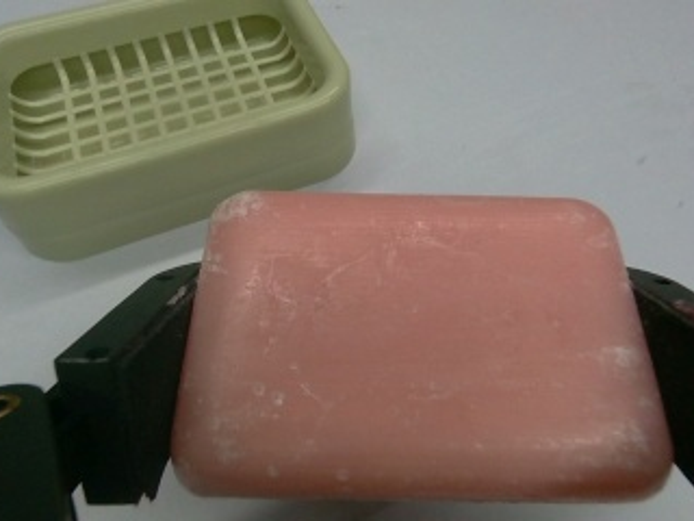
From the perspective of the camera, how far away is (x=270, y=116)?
147 mm

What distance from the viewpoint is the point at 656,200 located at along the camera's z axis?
6.72 inches

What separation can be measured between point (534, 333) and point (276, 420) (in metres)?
0.041

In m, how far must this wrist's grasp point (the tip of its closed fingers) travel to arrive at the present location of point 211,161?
0.076

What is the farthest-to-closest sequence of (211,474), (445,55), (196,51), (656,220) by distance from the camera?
(445,55), (196,51), (656,220), (211,474)

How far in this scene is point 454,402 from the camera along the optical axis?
67mm

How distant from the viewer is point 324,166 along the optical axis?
170 millimetres

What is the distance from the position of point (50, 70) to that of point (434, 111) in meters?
0.150

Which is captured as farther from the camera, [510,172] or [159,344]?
[510,172]

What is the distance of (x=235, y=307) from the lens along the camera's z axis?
7.5cm

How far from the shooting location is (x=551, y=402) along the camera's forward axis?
6.7 centimetres

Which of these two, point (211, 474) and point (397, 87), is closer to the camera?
point (211, 474)

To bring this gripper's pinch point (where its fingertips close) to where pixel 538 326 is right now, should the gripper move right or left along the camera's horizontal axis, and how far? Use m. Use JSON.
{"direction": "right", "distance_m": 0.018}

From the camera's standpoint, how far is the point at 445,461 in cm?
6.4

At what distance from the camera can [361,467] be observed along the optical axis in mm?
65

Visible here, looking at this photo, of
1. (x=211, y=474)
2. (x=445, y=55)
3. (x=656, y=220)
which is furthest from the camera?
(x=445, y=55)

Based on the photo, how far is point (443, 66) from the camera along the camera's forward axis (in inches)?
8.22

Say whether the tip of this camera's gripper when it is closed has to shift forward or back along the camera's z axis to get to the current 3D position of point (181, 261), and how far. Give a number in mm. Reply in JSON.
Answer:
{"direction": "forward", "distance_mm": 46}

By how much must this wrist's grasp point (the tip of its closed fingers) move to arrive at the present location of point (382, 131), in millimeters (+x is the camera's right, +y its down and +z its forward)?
(2, -59, 75)

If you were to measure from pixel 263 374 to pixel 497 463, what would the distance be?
3.5cm

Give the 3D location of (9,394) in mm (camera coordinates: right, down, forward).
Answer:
(-45, 18, 64)

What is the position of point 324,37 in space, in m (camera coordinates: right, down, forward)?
(-0.008, -0.079, 0.167)

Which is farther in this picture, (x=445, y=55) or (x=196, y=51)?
(x=445, y=55)

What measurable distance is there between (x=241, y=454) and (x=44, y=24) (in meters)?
0.181

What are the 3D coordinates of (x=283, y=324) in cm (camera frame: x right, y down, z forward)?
(-1.0, 1.0, 7.3)

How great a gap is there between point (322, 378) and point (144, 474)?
0.029 m

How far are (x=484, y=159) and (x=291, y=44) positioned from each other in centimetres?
8.7
